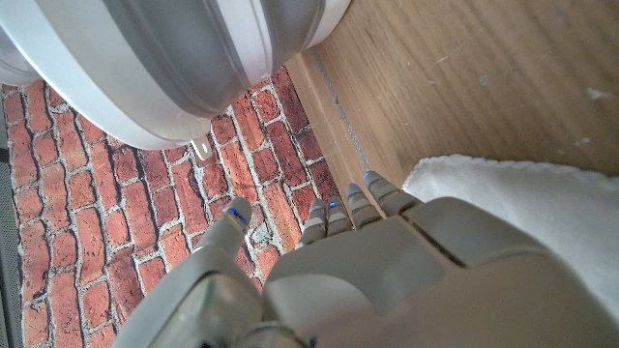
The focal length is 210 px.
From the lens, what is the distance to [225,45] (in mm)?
146

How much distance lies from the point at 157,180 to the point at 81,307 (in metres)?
0.314

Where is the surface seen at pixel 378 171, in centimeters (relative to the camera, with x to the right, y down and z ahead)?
(9.1, -0.9, 26.5)

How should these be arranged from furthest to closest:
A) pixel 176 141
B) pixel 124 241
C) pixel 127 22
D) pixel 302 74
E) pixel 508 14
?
pixel 124 241
pixel 302 74
pixel 176 141
pixel 127 22
pixel 508 14

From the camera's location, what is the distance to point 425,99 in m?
0.145

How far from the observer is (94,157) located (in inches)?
23.57

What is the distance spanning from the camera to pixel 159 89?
138mm

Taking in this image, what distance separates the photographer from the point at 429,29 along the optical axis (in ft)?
0.399

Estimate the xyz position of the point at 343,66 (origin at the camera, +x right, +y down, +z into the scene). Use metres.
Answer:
(0.045, -0.121, 0.249)

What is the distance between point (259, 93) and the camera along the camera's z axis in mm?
629

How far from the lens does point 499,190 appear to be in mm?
113

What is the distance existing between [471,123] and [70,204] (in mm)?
856

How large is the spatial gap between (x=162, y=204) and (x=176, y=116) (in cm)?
49.9

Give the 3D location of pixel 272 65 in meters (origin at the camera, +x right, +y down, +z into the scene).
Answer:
(-0.030, -0.097, 0.198)

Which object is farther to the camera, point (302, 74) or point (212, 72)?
point (302, 74)

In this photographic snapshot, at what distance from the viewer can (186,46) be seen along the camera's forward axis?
134 mm

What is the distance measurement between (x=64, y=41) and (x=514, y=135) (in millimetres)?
213

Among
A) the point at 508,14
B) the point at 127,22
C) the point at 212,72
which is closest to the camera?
the point at 508,14

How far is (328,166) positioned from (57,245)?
72.1cm

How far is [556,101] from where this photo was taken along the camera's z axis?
80mm

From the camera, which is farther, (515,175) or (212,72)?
(212,72)

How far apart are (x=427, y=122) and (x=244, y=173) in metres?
0.499

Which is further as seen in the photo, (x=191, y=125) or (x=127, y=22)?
(x=191, y=125)
